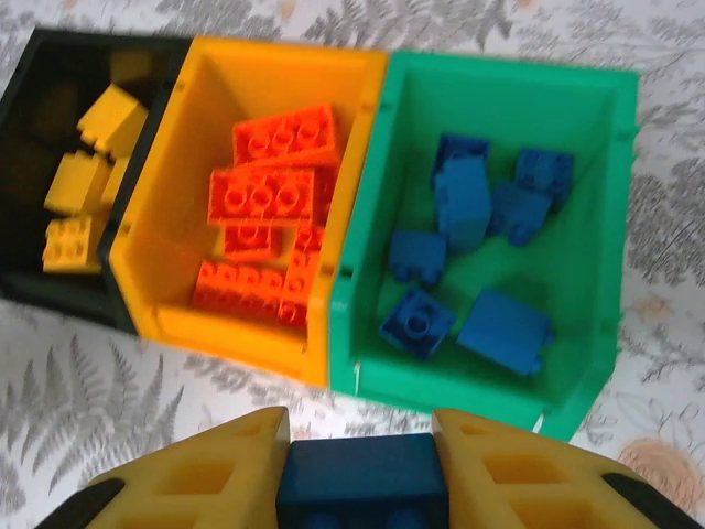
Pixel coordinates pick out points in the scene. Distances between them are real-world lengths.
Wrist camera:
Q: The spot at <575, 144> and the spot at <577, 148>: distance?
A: Best guess: 2 mm.
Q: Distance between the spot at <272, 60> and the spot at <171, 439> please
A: Roughly 241 mm in a straight line.
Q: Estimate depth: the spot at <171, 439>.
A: 274 mm, roughly.
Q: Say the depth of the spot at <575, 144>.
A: Looks like 241 mm.
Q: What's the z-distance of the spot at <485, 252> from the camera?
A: The camera is 266 mm from the spot at <485, 252>.
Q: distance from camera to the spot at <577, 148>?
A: Depth: 241 mm.
